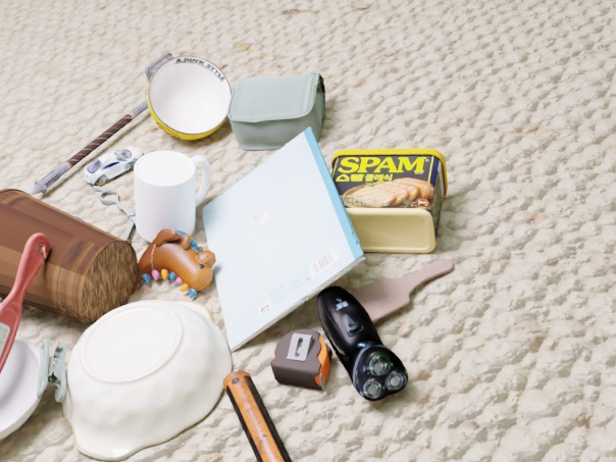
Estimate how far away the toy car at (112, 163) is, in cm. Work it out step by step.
Edge pixels: (84, 180), (140, 149)
Physical size parallel to the image plane ≈ 8.8 cm
Size in the image = sqrt((140 - 84)^2 + (180 - 149)^2) = 64 px
Focal length ≈ 940 px
Distance = focal length * physical size / size in the image = 940 * 8.8 / 64 = 129.2 cm
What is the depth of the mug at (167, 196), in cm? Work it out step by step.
Edge pixels: (149, 152), (149, 242)
Physical size parallel to the image plane ≈ 11.2 cm
Size in the image = 242 - 152 = 90 px
Distance = focal length * physical size / size in the image = 940 * 11.2 / 90 = 117.0 cm
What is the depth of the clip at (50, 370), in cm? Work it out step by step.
Edge pixels: (58, 342), (56, 402)
Physical size parallel to the image plane ≈ 6.3 cm
Size in the image = sqrt((58 - 56)^2 + (402 - 342)^2) = 60 px
Distance = focal length * physical size / size in the image = 940 * 6.3 / 60 = 98.7 cm
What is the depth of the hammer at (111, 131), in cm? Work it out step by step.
Edge pixels: (173, 56), (38, 194)
Physical size parallel to the image plane ≈ 27.9 cm
Size in the image = sqrt((173 - 38)^2 + (194 - 56)^2) = 193 px
Distance = focal length * physical size / size in the image = 940 * 27.9 / 193 = 135.9 cm
